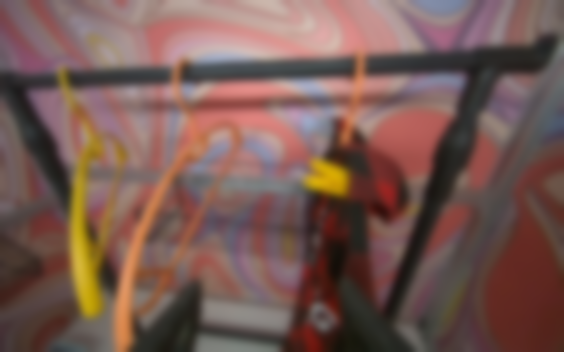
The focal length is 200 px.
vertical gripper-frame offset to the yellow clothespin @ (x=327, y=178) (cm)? From the hand camera's perspective, the yellow clothespin @ (x=327, y=178) is offset from the gripper centerline by 0.9 cm up.
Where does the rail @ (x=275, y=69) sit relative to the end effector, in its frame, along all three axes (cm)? Along the gripper's own axes, the rail @ (x=275, y=69) is offset from the fingertips by 0.3 cm left, 8.9 cm up and 18.6 cm forward.
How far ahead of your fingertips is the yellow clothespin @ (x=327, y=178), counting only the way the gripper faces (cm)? Counting only the direction the gripper points, the yellow clothespin @ (x=327, y=178) is ahead of the jaw tips by 9.2 cm.
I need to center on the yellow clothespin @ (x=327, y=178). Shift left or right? Horizontally, the yellow clothespin @ (x=327, y=178) is offset from the gripper to the right.
